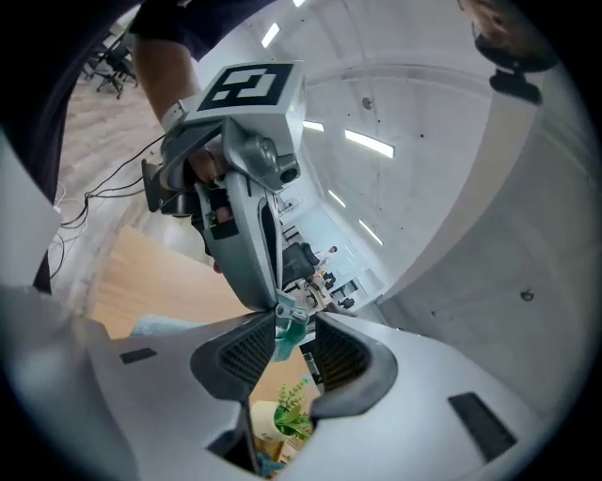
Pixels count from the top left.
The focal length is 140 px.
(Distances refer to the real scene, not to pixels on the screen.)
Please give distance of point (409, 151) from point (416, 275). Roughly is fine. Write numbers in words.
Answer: two hundred twenty-seven centimetres
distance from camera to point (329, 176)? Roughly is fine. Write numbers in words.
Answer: five hundred seventy-seven centimetres
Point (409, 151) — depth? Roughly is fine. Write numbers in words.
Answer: two hundred centimetres
